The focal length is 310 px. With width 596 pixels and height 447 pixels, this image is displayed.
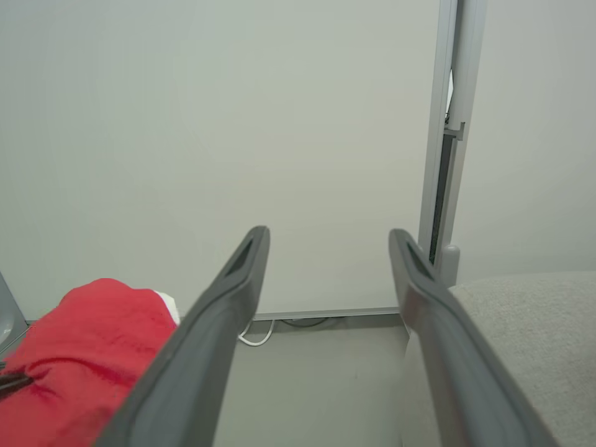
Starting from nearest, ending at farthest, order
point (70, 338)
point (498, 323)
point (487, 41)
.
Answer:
point (70, 338) → point (498, 323) → point (487, 41)

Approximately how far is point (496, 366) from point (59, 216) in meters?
0.804

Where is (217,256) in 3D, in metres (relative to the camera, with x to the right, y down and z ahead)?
(-0.173, 0.072, 0.676)

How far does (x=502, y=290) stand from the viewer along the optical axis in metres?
0.327

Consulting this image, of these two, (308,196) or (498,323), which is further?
(308,196)

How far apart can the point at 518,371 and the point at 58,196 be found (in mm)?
800

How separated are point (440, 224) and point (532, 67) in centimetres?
33.0

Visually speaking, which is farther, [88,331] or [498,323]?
[498,323]

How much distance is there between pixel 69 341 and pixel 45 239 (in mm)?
607

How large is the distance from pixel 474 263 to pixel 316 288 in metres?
0.362

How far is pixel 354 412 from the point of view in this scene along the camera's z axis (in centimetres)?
56.7

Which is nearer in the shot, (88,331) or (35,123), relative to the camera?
(88,331)

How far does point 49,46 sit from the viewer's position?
0.533 metres

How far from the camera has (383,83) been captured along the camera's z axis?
20.27 inches

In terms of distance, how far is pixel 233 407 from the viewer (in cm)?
60.6

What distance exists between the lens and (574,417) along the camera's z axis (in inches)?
7.22

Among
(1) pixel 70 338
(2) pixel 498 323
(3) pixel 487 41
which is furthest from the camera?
(3) pixel 487 41

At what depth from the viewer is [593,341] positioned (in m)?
0.228

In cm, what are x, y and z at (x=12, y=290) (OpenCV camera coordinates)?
(-66.4, 15.6, 74.9)

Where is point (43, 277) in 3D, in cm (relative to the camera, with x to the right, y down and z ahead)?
(-57.3, 12.3, 72.7)

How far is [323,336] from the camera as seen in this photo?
753mm

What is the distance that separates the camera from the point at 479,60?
1.591 ft

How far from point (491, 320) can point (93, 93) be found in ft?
2.299
